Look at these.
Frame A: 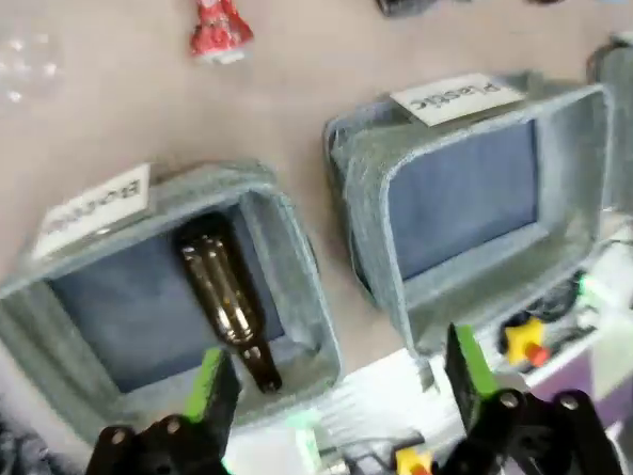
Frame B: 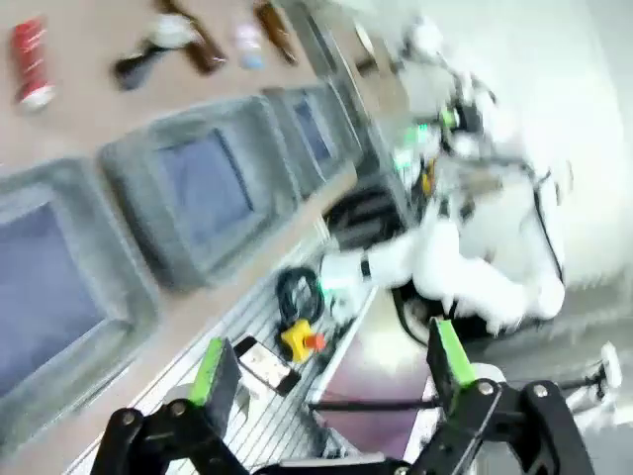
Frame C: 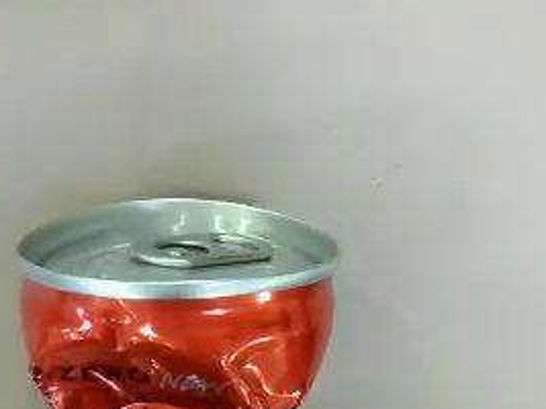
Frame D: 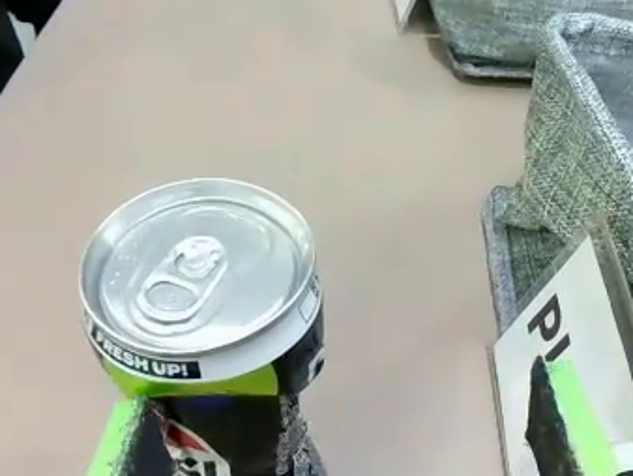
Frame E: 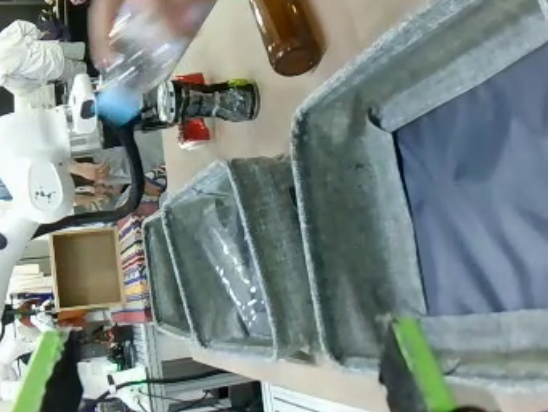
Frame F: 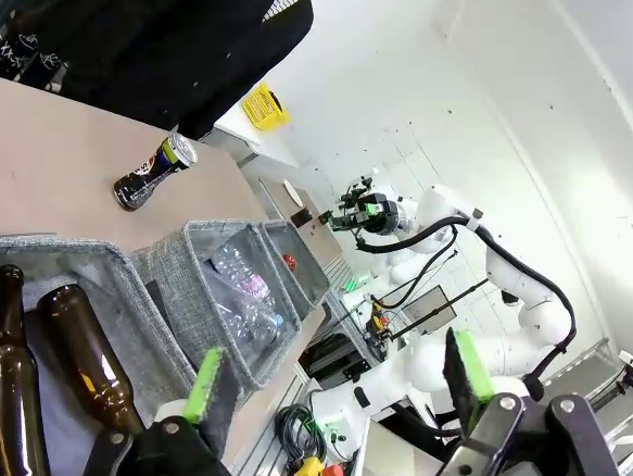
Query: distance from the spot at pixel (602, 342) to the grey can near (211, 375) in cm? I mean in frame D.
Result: Approx. 13.0 centimetres.
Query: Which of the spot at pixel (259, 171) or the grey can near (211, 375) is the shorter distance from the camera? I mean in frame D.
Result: The grey can near (211, 375).
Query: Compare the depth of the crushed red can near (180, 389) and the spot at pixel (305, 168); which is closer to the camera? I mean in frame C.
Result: The crushed red can near (180, 389).
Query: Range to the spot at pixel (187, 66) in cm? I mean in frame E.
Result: Approx. 105.6 centimetres.
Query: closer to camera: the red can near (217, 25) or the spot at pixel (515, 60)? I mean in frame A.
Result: The red can near (217, 25).
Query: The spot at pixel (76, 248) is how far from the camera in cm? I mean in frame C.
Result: Approx. 12.7 centimetres.
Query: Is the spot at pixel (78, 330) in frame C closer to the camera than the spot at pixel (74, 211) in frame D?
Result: Yes.
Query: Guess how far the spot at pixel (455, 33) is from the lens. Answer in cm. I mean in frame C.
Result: Approx. 15.4 centimetres.
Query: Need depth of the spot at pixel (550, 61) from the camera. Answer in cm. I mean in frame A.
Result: Approx. 37.8 centimetres.
